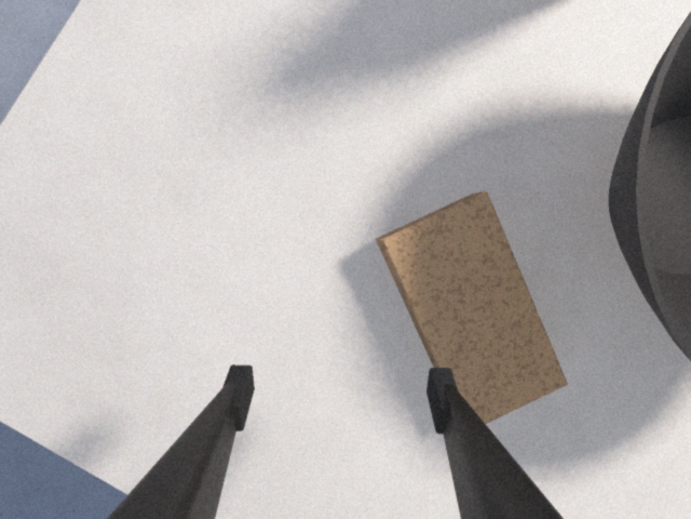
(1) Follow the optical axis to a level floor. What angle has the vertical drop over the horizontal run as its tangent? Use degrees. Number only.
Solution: 84
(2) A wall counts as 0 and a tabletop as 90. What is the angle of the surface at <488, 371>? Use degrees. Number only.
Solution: 90
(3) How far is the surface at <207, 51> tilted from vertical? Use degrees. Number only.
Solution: 90
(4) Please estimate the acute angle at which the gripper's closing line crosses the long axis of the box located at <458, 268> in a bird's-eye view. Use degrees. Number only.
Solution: 64
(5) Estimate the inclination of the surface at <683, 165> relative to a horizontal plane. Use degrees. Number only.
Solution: 0
